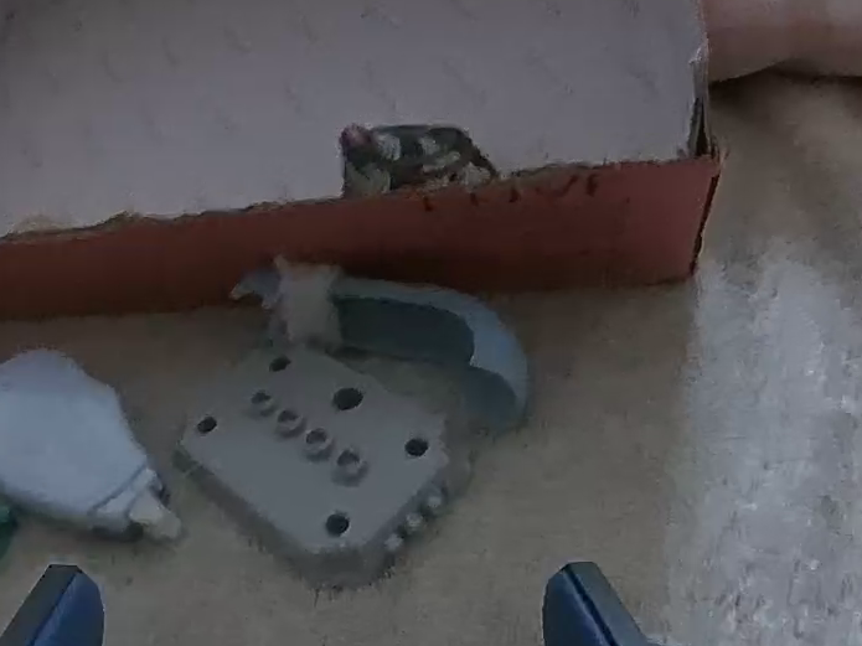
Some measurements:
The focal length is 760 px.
(1) Does the grey perforated plastic plate surpass 0.7 inches in width?
Solution: yep
(2) At what distance from the camera does the grey perforated plastic plate appear (inches)?
Solution: 6.4 inches
